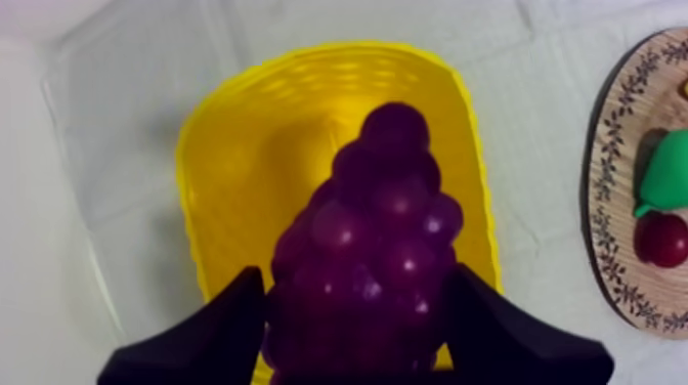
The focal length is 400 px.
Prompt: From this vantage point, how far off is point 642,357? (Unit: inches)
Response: around 12.2 in

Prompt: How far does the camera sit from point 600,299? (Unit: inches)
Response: around 12.4 in

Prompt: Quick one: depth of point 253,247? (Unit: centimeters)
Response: around 32.2 cm

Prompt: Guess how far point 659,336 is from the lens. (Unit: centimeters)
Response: around 29.3 cm

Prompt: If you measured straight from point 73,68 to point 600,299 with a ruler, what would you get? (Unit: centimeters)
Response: around 64.3 cm

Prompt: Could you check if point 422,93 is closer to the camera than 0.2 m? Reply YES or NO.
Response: NO

